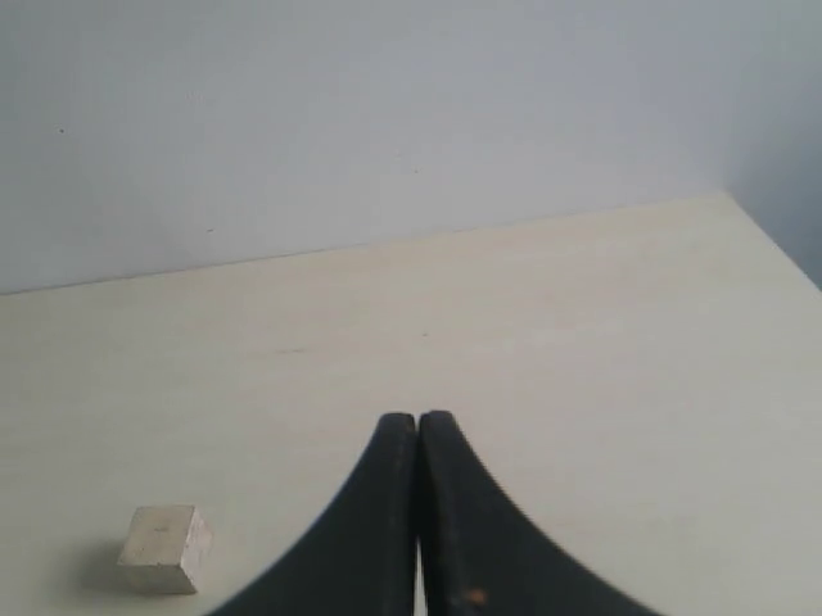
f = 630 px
What is the depth value of the small cube located at <165, 548>? [centimeters] A rough figure will do. Just the number. -> 38
6cm wide hole, the small cube located at <165, 548> pass or not -> Yes.
